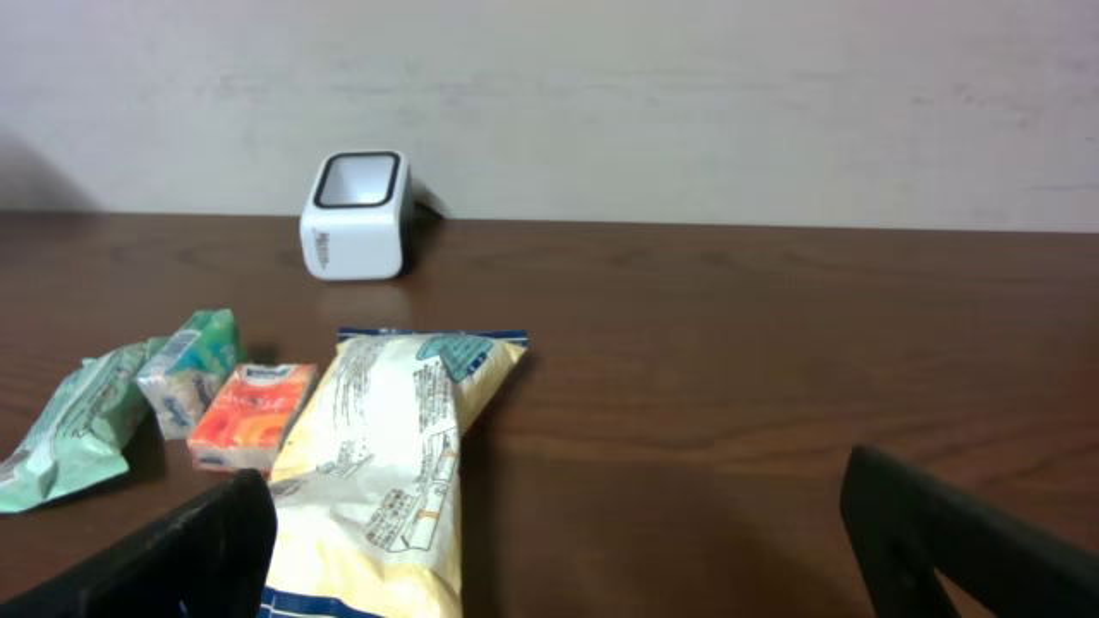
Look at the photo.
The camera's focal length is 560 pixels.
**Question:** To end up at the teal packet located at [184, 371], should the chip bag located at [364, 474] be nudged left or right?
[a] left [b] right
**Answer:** a

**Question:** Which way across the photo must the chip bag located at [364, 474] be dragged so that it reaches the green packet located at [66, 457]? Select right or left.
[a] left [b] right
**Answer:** a

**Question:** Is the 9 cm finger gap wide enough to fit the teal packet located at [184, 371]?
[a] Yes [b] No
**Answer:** a

